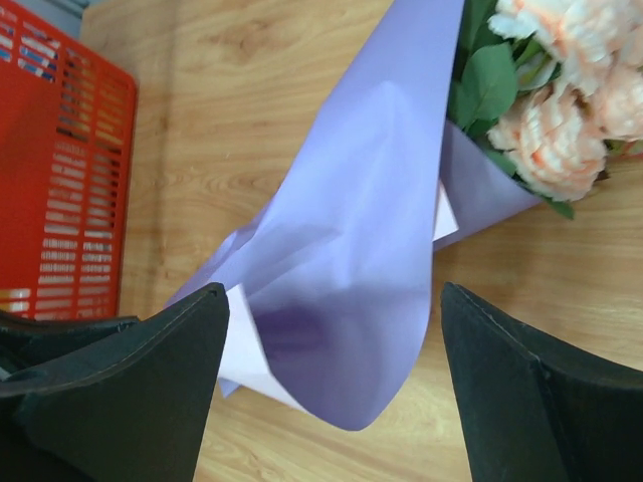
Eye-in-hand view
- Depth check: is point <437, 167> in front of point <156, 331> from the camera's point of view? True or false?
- false
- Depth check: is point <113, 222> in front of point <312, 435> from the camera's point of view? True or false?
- false
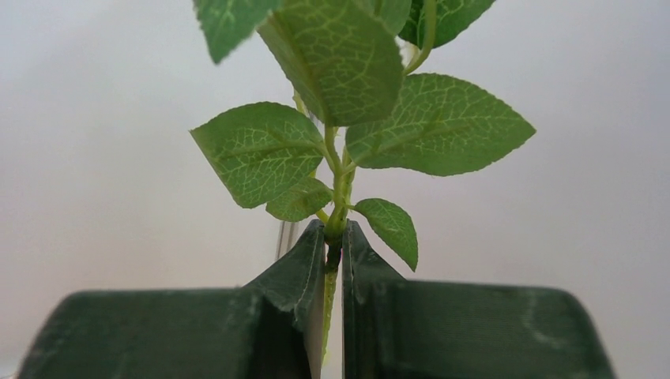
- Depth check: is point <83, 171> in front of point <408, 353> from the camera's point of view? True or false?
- false
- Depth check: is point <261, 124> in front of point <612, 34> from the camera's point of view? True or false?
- true
